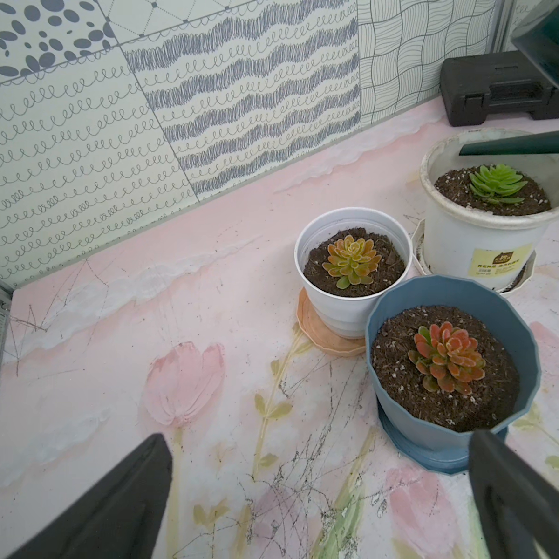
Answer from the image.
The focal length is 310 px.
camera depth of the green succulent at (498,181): 0.37 metres
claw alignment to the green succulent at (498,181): right: 0.21 metres, up: 0.01 metres
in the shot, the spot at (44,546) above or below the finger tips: below
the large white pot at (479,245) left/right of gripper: right
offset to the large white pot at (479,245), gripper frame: right: 0.18 metres, down: 0.05 metres, forward: 0.26 metres
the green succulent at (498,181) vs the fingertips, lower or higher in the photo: higher
